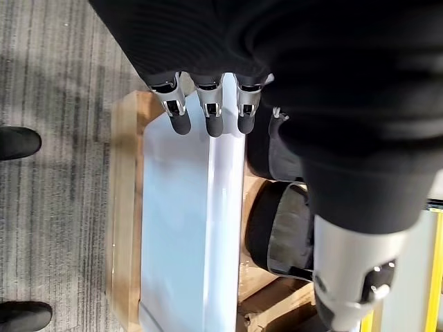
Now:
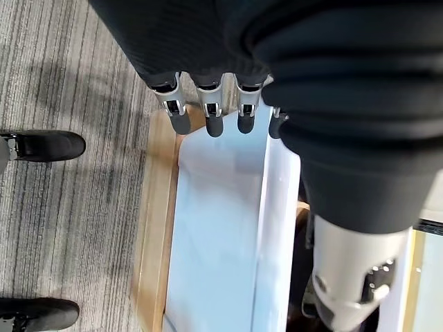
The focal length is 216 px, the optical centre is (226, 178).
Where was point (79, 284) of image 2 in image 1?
[49, 285]
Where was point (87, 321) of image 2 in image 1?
[62, 320]
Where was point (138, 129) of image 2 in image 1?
[99, 121]
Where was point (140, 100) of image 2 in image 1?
[98, 91]
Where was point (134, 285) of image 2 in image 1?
[108, 280]
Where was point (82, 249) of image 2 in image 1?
[48, 249]
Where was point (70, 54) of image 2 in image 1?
[17, 44]
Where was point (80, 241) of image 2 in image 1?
[45, 241]
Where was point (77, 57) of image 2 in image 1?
[24, 47]
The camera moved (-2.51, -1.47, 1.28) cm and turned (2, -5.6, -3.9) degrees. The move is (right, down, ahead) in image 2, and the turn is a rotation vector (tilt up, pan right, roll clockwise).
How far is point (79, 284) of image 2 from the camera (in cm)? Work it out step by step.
Match in image 1: (49, 285)
Lens distortion: small
Corrected for the turn = (49, 285) rotated by (-2, 5.6, 3.9) degrees = (73, 275)
Disparity in y = 275 - 284 = -9 px, too small to triangulate
Estimated depth: about 51.9 cm
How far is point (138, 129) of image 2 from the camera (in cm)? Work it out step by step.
Match in image 1: (99, 121)
Lens distortion: small
Corrected for the turn = (99, 121) rotated by (-2, 5.6, 3.9) degrees = (130, 124)
Disparity in x = 130 - 138 = -8 px, too small to triangulate
Estimated depth: about 56.7 cm
